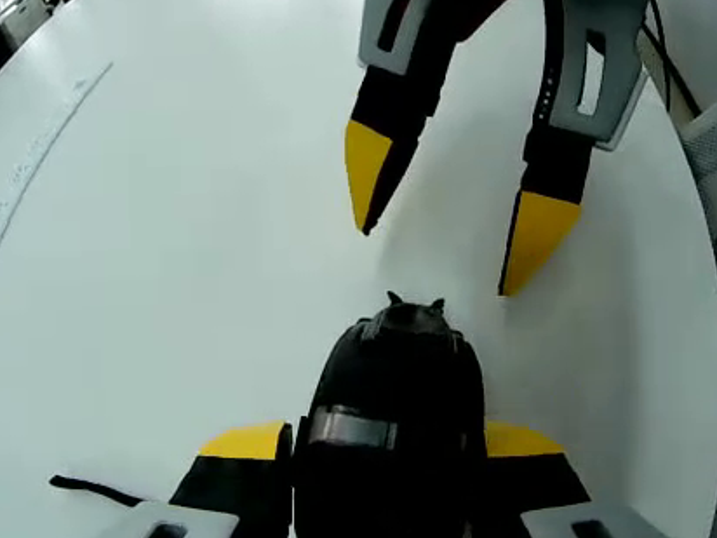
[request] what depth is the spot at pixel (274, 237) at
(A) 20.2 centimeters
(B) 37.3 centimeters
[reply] A
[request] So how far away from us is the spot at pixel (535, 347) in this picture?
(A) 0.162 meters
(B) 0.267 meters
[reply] A
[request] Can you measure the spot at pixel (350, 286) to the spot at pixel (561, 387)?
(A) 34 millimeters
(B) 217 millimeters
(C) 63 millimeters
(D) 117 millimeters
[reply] D
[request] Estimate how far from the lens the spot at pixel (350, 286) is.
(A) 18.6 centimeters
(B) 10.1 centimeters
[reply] A
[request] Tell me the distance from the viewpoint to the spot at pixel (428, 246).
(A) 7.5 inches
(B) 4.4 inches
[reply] A
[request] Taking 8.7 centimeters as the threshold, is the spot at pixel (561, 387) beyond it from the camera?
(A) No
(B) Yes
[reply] B
